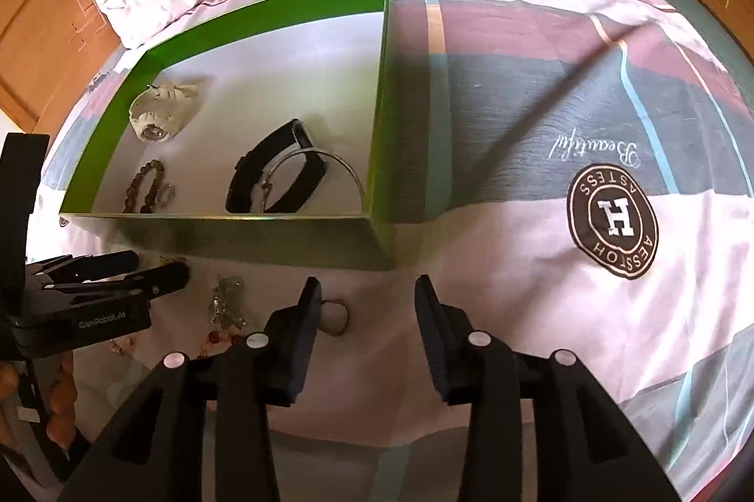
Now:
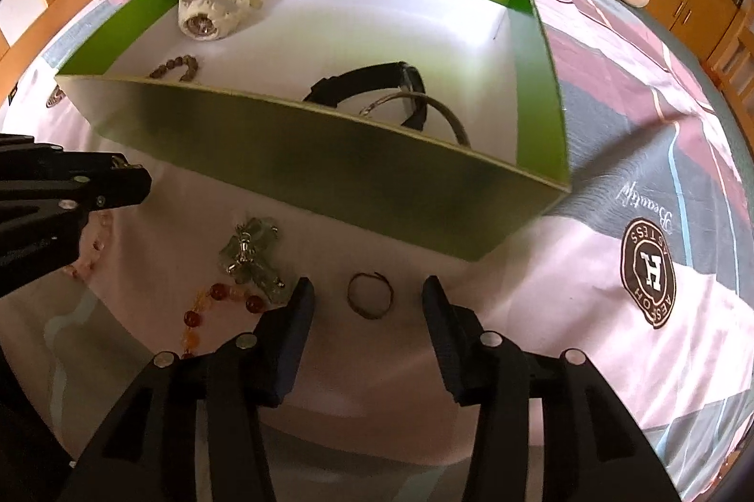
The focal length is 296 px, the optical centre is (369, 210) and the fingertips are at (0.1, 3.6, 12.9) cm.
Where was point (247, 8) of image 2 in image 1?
[187, 100]
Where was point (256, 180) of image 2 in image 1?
[219, 250]
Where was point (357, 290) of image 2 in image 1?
[323, 314]
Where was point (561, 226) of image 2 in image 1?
[476, 212]
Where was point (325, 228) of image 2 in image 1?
[272, 274]
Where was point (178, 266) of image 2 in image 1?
[185, 326]
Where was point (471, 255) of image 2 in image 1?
[382, 267]
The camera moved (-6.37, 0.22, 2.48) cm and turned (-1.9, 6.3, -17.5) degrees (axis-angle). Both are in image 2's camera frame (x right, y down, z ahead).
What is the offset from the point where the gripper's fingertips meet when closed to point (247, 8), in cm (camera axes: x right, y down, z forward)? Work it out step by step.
Same point in image 1: (187, 100)
Lens distortion: too large to triangulate
Estimated depth ≈ 19.3 cm
Right of the camera ≈ -10.5 cm
Down from the camera ≈ -17.3 cm
Offset = (right, down, depth) - fingertips = (-10.5, -17.3, 19.3) - (0.1, 3.6, 12.9) = (-10.6, -20.9, 6.4) cm
Would closing now pinch that exact spot? no
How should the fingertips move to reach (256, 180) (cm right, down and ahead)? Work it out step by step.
Same point in image 1: (219, 250)
Lens distortion: too large to triangulate
Estimated depth ≈ 12.7 cm
Right of the camera ≈ -5.2 cm
Down from the camera ≈ -1.3 cm
Offset = (right, down, depth) - fingertips = (-5.2, -1.3, 12.7) - (0.1, 3.6, 12.9) = (-5.3, -4.9, -0.2) cm
Would closing now pinch that exact spot? no
